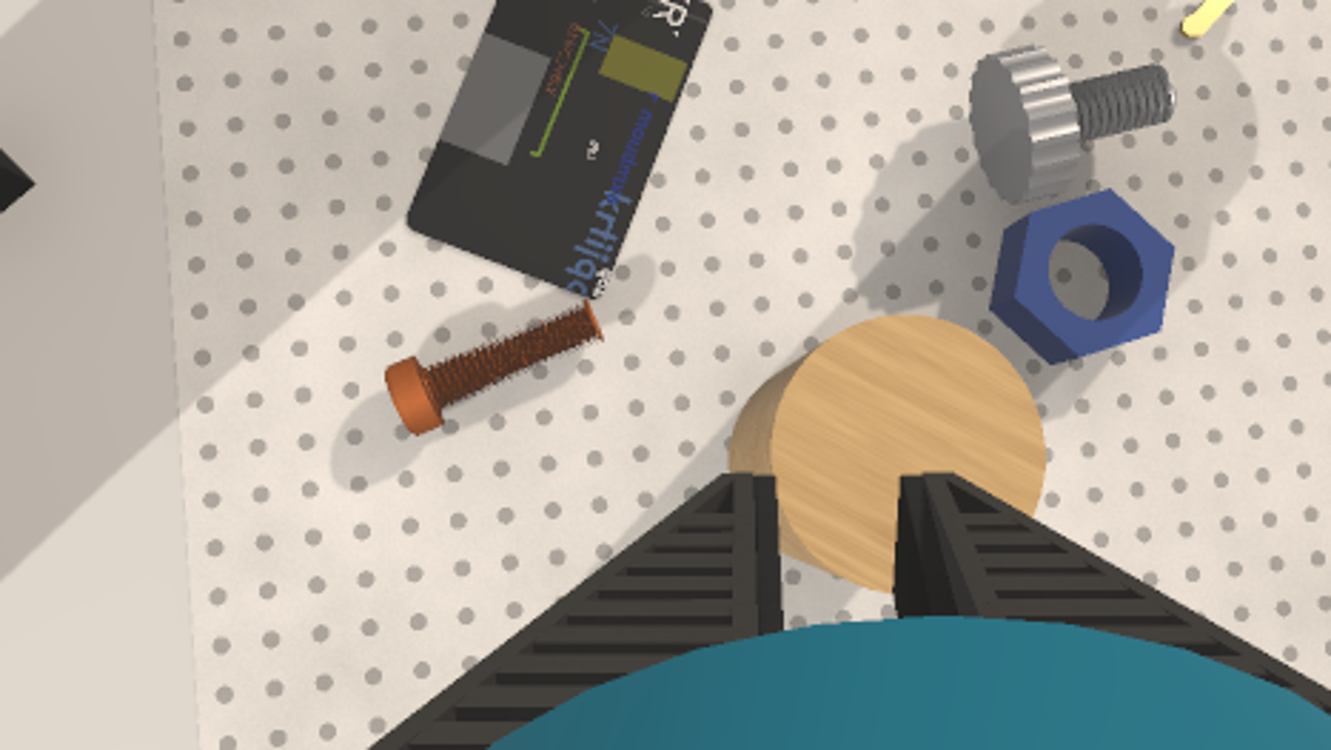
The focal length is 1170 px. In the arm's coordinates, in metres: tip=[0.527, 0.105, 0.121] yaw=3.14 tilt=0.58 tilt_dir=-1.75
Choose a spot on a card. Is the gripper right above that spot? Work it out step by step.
Card: pixel (560, 118)
Where the gripper would land: (705, 505)
Offset right in the image ≈ -0.038 m
Offset up in the image ≈ 0.101 m
Image right, in the arm's axes = (cos(yaw), sin(yaw)) = (cos(3.14), sin(3.14)) = (-1.000, 0.002)
Image up, in the arm's axes = (-sin(yaw), cos(yaw)) = (-0.002, -1.000)
Move = offset right × image right + offset up × image up = -0.038 × (-1.000, 0.002) + 0.101 × (-0.002, -1.000) = (0.038, -0.101) m
Goal = tip + move = (0.527, 0.105) + (0.038, -0.101) = (0.565, 0.004) m
Distance to move = √(0.038² + (-0.101)²) = 0.108 m
Lined up (within 0.02 m)? 0.108 ≥ 0.02, so no
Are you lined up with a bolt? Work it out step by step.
Bolt: pixel (483, 366)
Where the gripper would land: (705, 505)
Offset right in the image ≈ -0.056 m
Offset up in the image ≈ 0.034 m
Image right, in the arm's axes = (cos(yaw), sin(yaw)) = (cos(3.14), sin(3.14)) = (-1.000, 0.002)
Image up, in the arm's axes = (-sin(yaw), cos(yaw)) = (-0.002, -1.000)
Move = offset right × image right + offset up × image up = -0.056 × (-1.000, 0.002) + 0.034 × (-0.002, -1.000) = (0.056, -0.034) m
Goal = tip + move = (0.527, 0.105) + (0.056, -0.034) = (0.583, 0.071) m
Distance to move = √(0.056² + (-0.034)²) = 0.066 m
Lined up (within 0.02 m)? 0.066 ≥ 0.02, so no
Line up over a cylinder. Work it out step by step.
Cylinder: pixel (884, 429)
Where the gripper would land: (705, 505)
Offset right in the image ≈ 0.027 m
Offset up in the image ≈ 0.016 m
Image right, in the arm's axes = (cos(yaw), sin(yaw)) = (cos(3.14), sin(3.14)) = (-1.000, 0.002)
Image up, in the arm's axes = (-sin(yaw), cos(yaw)) = (-0.002, -1.000)
Move = offset right × image right + offset up × image up = 0.027 × (-1.000, 0.002) + 0.016 × (-0.002, -1.000) = (-0.027, -0.016) m
Goal = tip + move = (0.527, 0.105) + (-0.027, -0.016) = (0.500, 0.089) m
Distance to move = √((-0.027)² + (-0.016)²) = 0.031 m
Lined up before the move (within 0.02 m)? 0.031 ≥ 0.02, so no
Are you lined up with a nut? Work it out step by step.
Nut: pixel (1121, 260)
Where the gripper would land: (705, 505)
Offset right in the image ≈ 0.108 m
Offset up in the image ≈ 0.062 m
Image right, in the arm's axes = (cos(yaw), sin(yaw)) = (cos(3.14), sin(3.14)) = (-1.000, 0.002)
Image up, in the arm's axes = (-sin(yaw), cos(yaw)) = (-0.002, -1.000)
Move = offset right × image right + offset up × image up = 0.108 × (-1.000, 0.002) + 0.062 × (-0.002, -1.000) = (-0.108, -0.062) m
Goal = tip + move = (0.527, 0.105) + (-0.108, -0.062) = (0.419, 0.043) m
Distance to move = √((-0.108)² + (-0.062)²) = 0.125 m
Lined up (within 0.02 m)? 0.125 ≥ 0.02, so no
